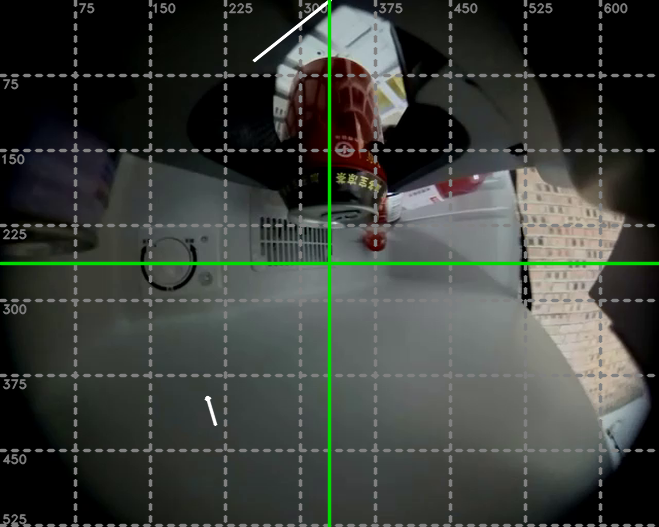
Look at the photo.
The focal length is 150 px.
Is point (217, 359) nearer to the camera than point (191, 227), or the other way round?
Point (217, 359) is nearer.
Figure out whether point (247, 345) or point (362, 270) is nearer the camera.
Point (247, 345) is in front.
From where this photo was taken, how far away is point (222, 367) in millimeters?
Looks like 61 mm.
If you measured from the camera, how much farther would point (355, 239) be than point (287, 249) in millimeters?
64 mm more distance.
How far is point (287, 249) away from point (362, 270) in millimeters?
I get 123 mm.
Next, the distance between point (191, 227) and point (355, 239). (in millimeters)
It comes to 205 mm.
